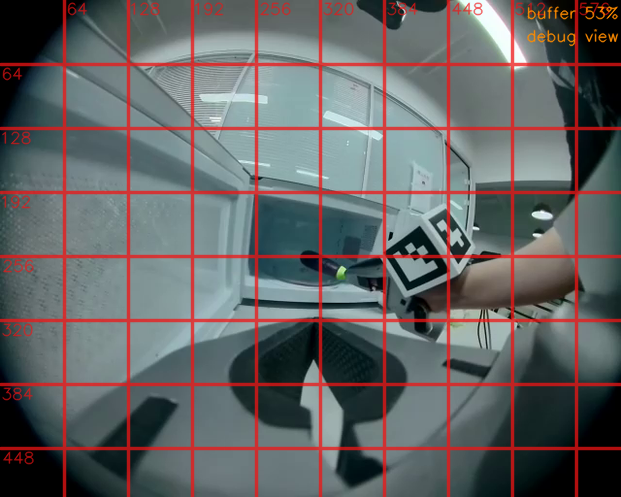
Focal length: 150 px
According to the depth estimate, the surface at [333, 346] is 78 millimetres from the camera.
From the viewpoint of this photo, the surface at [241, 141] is 773 millimetres away.
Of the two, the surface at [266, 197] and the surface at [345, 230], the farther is the surface at [345, 230].
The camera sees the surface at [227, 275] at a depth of 213 millimetres.
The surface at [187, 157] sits 83 millimetres from the camera.
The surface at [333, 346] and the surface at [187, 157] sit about 172 millimetres from each other.
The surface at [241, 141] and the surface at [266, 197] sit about 876 millimetres from each other.
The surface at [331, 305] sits 337 millimetres from the camera.
